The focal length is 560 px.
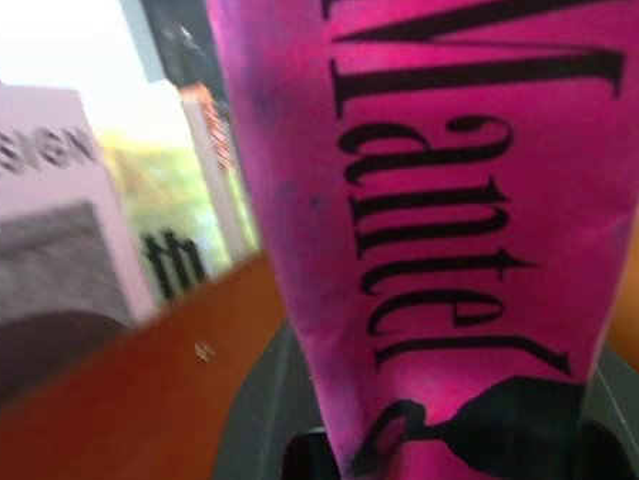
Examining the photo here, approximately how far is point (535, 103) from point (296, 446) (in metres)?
0.045

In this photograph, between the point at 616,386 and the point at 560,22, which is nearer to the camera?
the point at 560,22

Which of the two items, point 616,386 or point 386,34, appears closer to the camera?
point 386,34

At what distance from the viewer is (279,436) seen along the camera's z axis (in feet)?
0.212

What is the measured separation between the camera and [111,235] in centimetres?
22.4

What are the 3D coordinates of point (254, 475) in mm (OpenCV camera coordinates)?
(-7, 26, 61)

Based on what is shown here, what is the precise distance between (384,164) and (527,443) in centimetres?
3.6

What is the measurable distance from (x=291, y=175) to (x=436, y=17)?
19 millimetres

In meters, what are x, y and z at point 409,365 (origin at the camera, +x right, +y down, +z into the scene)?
(0.009, 0.013, 0.058)

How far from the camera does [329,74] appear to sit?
4.7 cm

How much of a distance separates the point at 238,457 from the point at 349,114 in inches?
1.58

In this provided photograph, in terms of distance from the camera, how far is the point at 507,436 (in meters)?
0.060

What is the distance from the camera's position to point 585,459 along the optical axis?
0.064 metres

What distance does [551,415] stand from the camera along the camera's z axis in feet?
0.193

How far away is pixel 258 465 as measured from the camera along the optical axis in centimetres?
6.2

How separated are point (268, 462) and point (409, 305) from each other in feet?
0.079

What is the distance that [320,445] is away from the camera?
0.065 m

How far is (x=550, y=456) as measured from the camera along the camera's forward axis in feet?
0.201

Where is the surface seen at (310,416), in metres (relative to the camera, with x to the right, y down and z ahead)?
(-0.001, 0.021, 0.066)
